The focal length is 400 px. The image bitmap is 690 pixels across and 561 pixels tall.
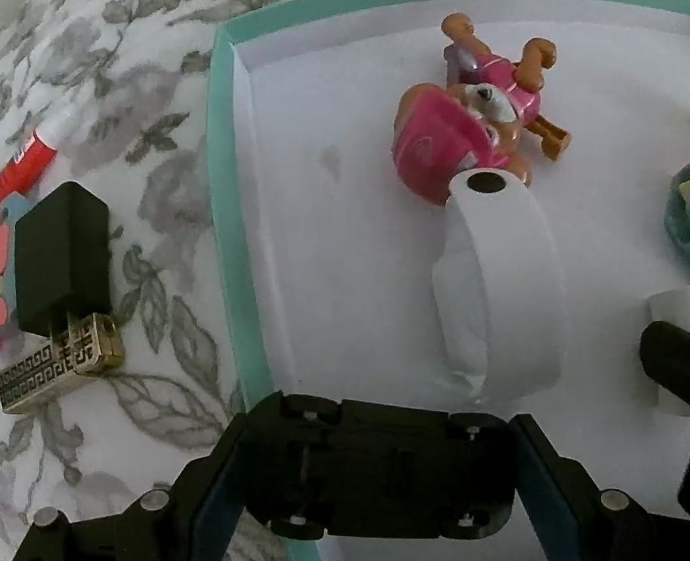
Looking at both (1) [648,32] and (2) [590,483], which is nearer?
(2) [590,483]

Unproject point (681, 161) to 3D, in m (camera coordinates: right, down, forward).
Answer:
(0.145, -0.057, 0.125)

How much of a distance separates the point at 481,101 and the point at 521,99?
0.02m

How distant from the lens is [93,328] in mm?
134

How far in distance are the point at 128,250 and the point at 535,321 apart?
155 millimetres

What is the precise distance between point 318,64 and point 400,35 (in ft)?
0.13

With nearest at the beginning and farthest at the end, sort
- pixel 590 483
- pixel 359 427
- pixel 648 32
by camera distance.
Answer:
pixel 590 483 < pixel 359 427 < pixel 648 32

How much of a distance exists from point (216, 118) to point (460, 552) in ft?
0.56

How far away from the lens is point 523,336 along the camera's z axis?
0.08 m

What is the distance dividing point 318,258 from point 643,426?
0.434 ft

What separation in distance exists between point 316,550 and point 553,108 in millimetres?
182

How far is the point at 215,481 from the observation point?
77mm

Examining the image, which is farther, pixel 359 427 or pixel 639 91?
pixel 639 91

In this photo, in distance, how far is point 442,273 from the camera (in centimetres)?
12.5

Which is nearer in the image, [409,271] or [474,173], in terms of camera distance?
[474,173]

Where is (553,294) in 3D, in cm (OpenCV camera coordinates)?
(4.5, 0.3, 7.9)

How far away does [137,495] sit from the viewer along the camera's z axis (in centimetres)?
13.2

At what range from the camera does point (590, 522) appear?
5.7 cm

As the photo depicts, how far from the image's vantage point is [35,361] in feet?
0.45

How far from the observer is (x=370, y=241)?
0.14 meters

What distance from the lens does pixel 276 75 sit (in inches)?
6.25

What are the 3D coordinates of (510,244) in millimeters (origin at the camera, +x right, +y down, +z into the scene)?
(36, -8, 82)

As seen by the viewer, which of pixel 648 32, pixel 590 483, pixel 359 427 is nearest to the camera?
pixel 590 483
